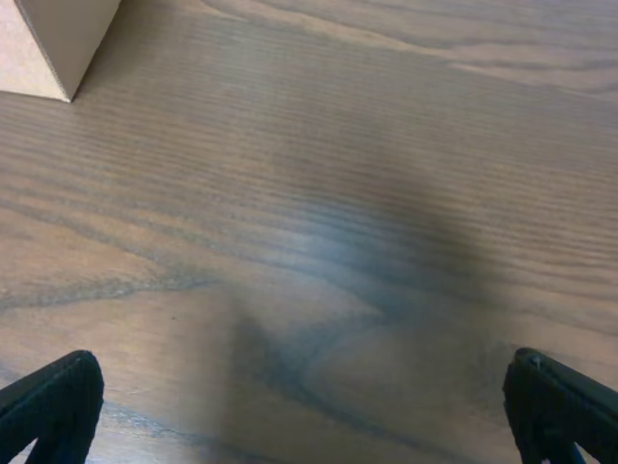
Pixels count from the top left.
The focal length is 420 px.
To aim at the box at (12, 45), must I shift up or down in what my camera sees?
Up
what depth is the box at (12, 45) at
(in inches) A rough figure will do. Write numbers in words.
Eight inches
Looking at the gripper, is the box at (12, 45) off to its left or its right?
Left
